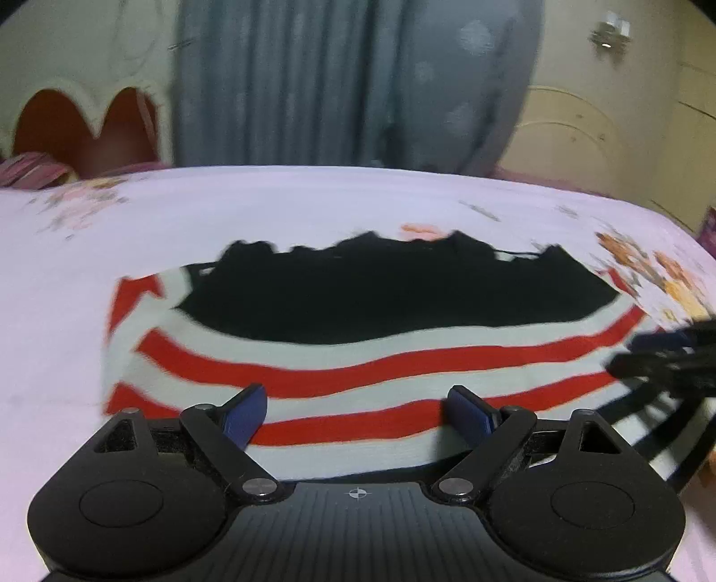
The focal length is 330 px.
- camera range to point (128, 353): 16.4 centimetres.
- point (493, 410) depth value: 10.4 centimetres.
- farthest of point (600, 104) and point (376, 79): Point (600, 104).
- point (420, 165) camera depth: 144.4 centimetres.
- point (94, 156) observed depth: 108.9 centimetres.
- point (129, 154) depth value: 115.6 centimetres.
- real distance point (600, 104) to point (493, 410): 234.9 centimetres.
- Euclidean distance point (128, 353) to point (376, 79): 144.8 centimetres.
